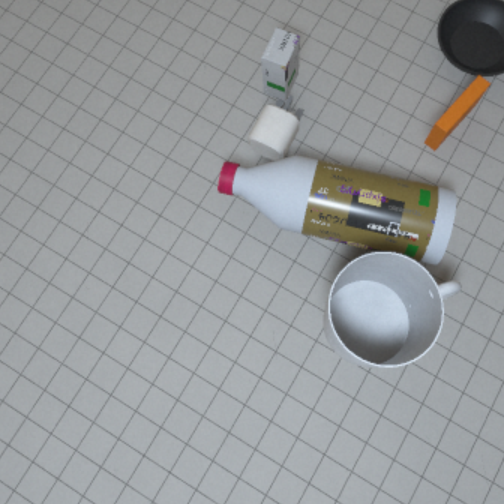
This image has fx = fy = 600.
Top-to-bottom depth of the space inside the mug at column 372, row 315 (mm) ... 106 mm
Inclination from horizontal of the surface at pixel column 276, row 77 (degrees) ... 90°
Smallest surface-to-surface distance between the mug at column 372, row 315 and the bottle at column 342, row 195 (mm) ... 20 mm
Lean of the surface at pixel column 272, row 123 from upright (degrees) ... 88°
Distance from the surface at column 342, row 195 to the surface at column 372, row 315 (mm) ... 117 mm
